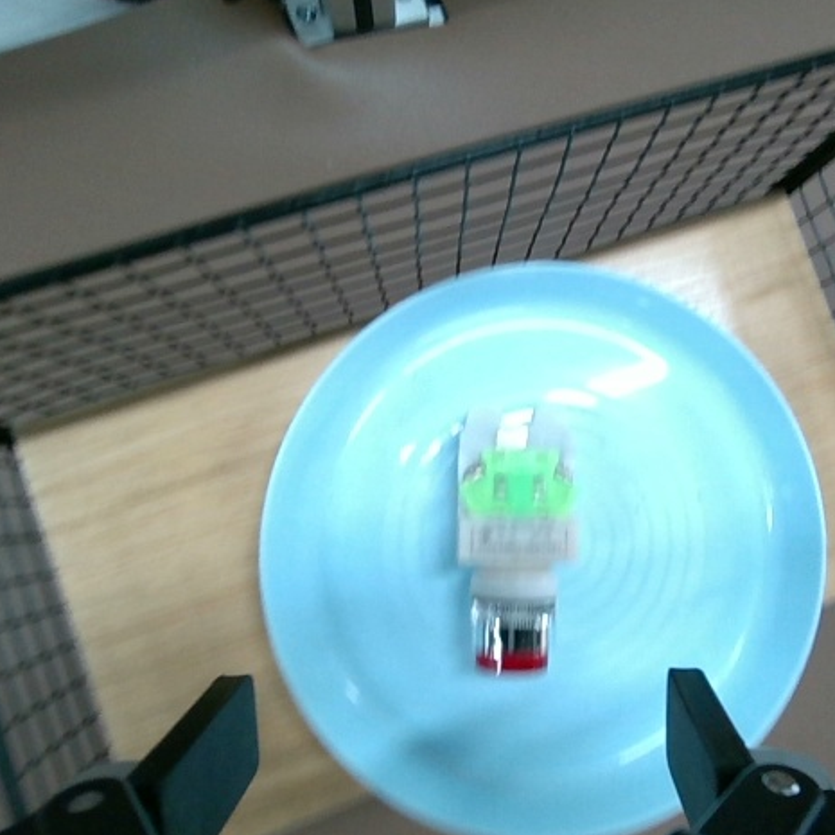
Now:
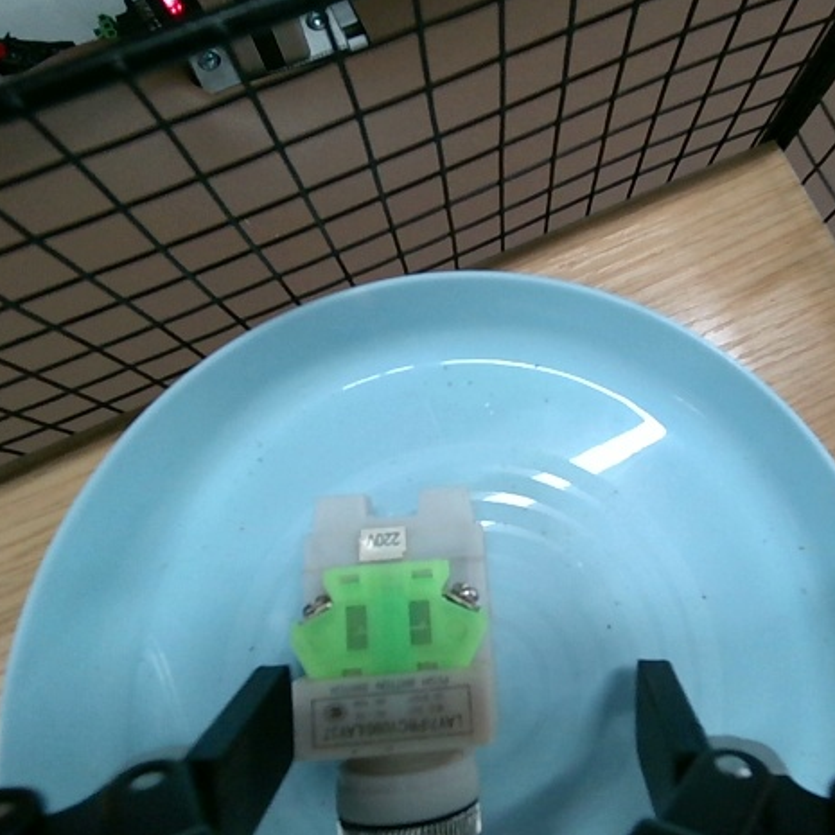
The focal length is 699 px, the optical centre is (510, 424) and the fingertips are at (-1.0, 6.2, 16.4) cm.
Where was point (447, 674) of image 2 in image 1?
[554, 518]
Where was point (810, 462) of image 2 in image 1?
[780, 418]
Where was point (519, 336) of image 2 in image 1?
[596, 313]
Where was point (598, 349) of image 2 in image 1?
[651, 326]
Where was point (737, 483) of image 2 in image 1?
[730, 427]
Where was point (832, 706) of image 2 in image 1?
[770, 574]
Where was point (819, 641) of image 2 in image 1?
[768, 534]
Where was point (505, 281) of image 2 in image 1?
[596, 275]
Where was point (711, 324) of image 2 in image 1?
[724, 316]
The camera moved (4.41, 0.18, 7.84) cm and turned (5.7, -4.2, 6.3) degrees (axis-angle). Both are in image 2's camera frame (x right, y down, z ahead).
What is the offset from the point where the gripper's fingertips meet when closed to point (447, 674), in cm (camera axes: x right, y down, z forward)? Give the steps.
In image 1: (554, 518)
Lens distortion: small
Without the rotation = (554, 518) rotated by (-5.7, 4.2, -6.3) degrees = (621, 582)
Shift in x = 621 - 447 = 174 px
Pixels from centre = 621 - 510 = 111 px
Depth = (focal length * move right - pixels from centre * move ahead) / shift = (699 * 4.41 - 111 * 7.84) / 174 = (3082.59 - 870.24) / 174 = 2212.35 / 174 = 12.7 cm
Right of the camera = (x - centre x) * depth / focal length = (447 - 510) * 12.7 / 699 = -1.1 cm
Down from the camera = (y - centre y) * depth / focal length = (674 - 424) * 12.7 / 699 = 4.5 cm
Offset = (right, down, depth) - fingertips = (-1.1, 4.5, 12.7) - (-1.0, 6.2, 16.4) = (-0.1, -1.7, -3.7) cm
Would closing now pinch that exact spot? no
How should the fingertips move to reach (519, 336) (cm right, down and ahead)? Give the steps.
In image 1: (596, 313)
Lens distortion: small
Without the rotation = (596, 313) rotated by (-5.7, 4.2, -6.3) degrees = (638, 371)
Shift in x = 638 - 519 = 119 px
Pixels from centre = 638 - 510 = 128 px
Depth = (focal length * move right - pixels from centre * move ahead) / shift = (699 * 4.41 - 128 * 7.84) / 119 = (3082.59 - 1003.52) / 119 = 2079.07 / 119 = 17.5 cm
Right of the camera = (x - centre x) * depth / focal length = (519 - 510) * 17.5 / 699 = 0.2 cm
Down from the camera = (y - centre y) * depth / focal length = (336 - 424) * 17.5 / 699 = -2.2 cm
Offset = (right, down, depth) - fingertips = (0.2, -2.2, 17.5) - (-1.0, 6.2, 16.4) = (1.2, -8.4, 1.1) cm
Would closing now pinch that exact spot? no
